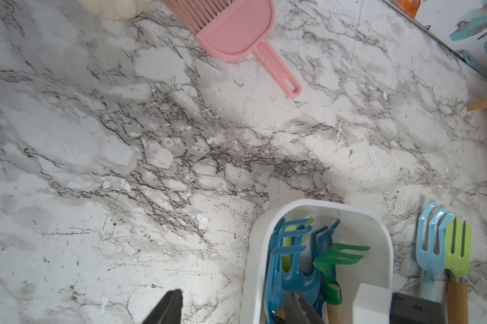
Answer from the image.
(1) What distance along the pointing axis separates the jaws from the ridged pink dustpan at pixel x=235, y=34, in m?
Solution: 0.239 metres.
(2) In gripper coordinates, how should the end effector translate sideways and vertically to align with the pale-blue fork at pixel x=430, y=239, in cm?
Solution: Right 33.1 centimetres, down 14.1 centimetres.
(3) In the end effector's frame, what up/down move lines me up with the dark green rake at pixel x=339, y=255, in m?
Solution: Down 0.087 metres.
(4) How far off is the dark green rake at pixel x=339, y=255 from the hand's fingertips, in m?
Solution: 0.190 metres.
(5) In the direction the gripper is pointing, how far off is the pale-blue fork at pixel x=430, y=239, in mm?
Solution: 202 millimetres.
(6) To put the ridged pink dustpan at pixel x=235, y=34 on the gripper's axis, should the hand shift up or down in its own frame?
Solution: Up.
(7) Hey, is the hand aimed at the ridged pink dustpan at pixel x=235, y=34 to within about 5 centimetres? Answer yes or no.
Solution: No.
